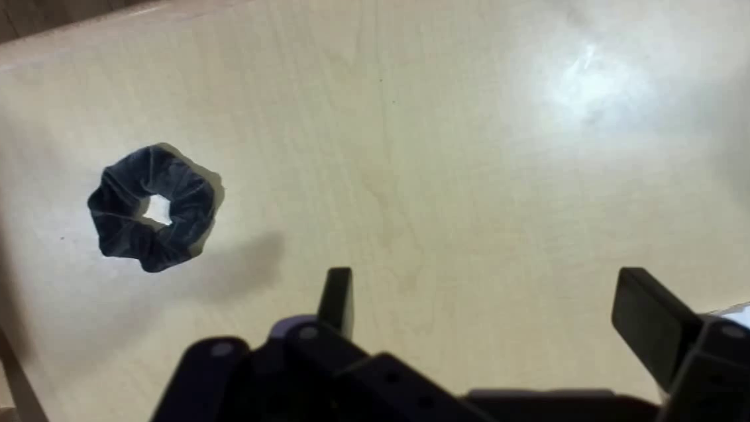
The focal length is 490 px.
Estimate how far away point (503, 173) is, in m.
0.425
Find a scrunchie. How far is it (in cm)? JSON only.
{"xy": [150, 173], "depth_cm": 39.7}
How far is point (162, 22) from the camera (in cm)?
38.8
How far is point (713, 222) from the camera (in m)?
0.445
